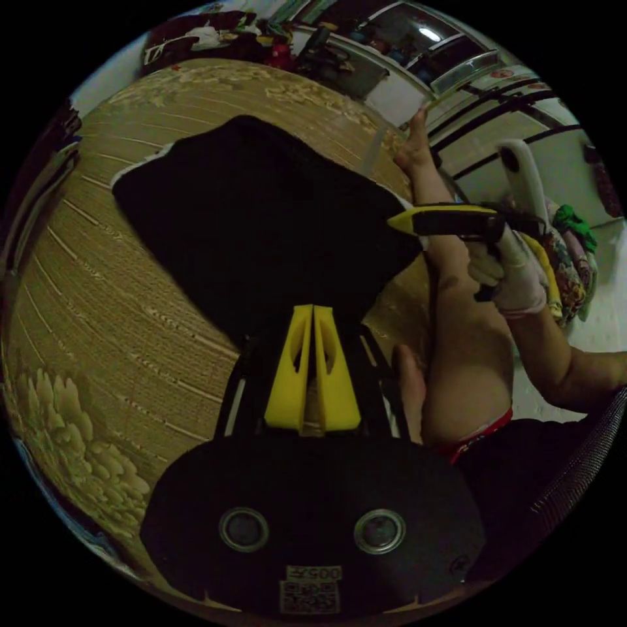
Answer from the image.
Depth reading at point (477, 307)? (Unit: inches) ~9.5 inches
Depth reading at point (389, 349)? (Unit: inches) ~9.9 inches
Depth reading at point (466, 309)? (Unit: inches) ~10.1 inches
Depth reading at point (469, 411)? (Unit: inches) ~8.0 inches
Depth reading at point (478, 351)? (Unit: inches) ~8.8 inches
Depth reading at point (433, 239)? (Unit: inches) ~12.5 inches
Report the depth value at point (477, 371). (Unit: inches) ~8.5 inches
Estimate the true distance between point (478, 351) and point (469, 411). (Unit: inches) ~3.7 inches
